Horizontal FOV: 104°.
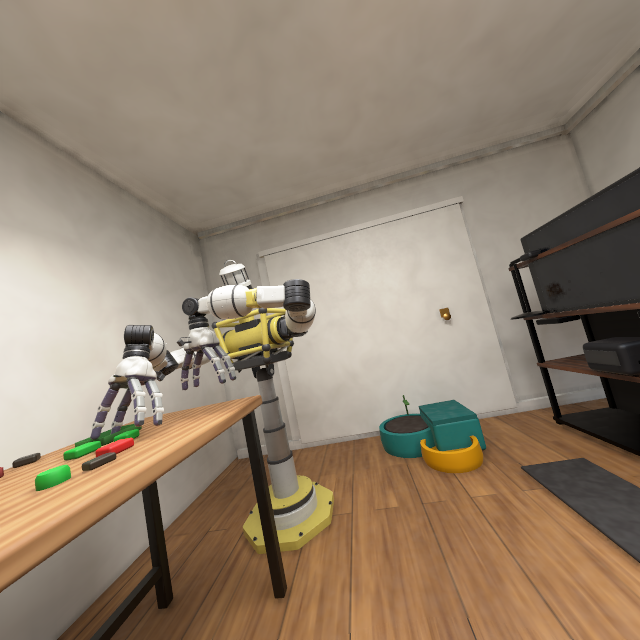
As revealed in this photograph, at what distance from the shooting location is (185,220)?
2727 millimetres

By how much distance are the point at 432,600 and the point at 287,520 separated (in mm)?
803

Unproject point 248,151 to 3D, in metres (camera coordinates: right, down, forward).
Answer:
(-0.574, -1.354, 2.005)

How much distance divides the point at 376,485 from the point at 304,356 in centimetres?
136.4

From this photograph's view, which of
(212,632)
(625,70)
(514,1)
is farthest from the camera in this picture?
(625,70)

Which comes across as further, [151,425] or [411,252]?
[411,252]

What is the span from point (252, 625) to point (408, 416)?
6.074ft

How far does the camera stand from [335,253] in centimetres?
276.0

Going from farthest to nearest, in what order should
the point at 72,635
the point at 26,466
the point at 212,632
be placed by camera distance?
the point at 72,635 → the point at 212,632 → the point at 26,466

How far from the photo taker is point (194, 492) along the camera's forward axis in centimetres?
212.0

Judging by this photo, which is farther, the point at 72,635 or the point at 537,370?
the point at 537,370

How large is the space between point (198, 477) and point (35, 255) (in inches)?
78.59

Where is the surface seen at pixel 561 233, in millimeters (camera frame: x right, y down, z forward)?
(1574, -564, 1626)

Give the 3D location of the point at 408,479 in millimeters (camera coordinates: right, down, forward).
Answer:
(619, 1116, 1746)

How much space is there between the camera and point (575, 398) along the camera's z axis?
7.738 ft

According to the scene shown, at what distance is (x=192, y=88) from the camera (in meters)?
1.474

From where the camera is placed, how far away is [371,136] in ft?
6.977

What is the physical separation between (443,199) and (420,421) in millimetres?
2311

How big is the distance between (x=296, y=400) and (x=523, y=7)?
3.283 meters

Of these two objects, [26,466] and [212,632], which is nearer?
[26,466]

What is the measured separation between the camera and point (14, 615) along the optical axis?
3.384 ft

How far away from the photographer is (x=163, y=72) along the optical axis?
4.482 feet

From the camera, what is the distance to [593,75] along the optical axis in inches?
78.75
